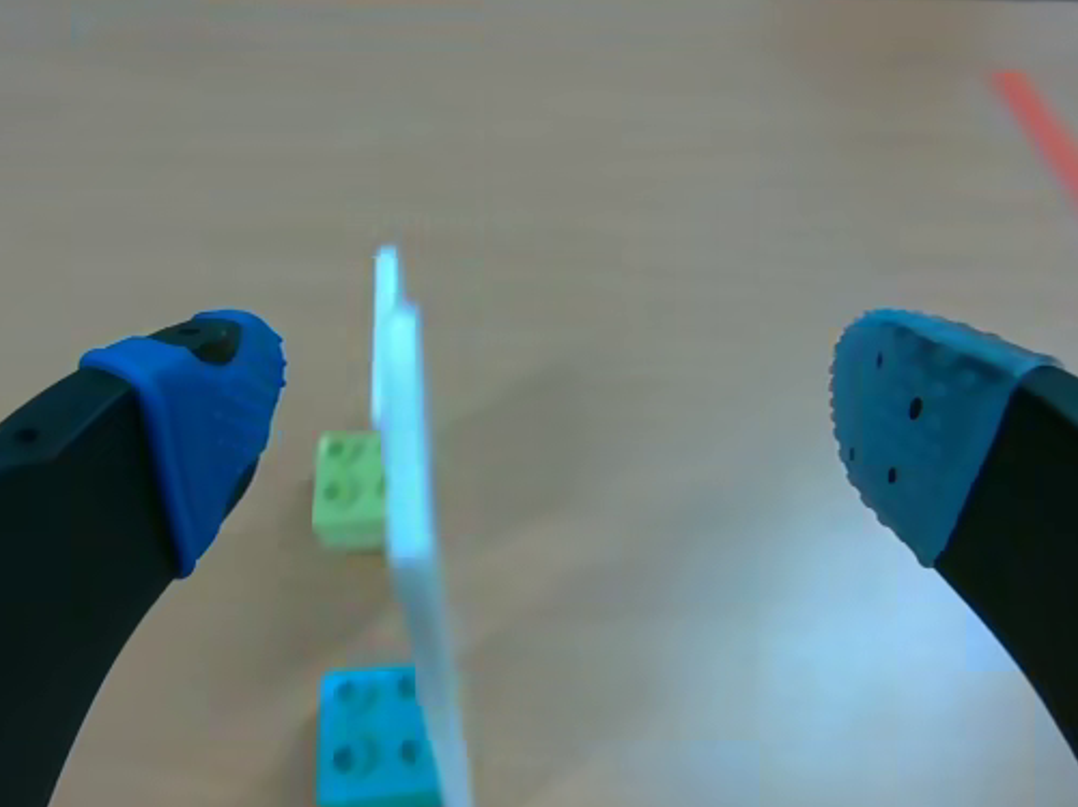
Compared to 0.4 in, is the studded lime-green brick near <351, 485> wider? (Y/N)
Y
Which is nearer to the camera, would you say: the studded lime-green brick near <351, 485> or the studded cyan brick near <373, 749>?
the studded cyan brick
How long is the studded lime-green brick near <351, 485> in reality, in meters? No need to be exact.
0.04 m
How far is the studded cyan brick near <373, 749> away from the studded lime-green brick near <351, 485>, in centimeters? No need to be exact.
8 cm
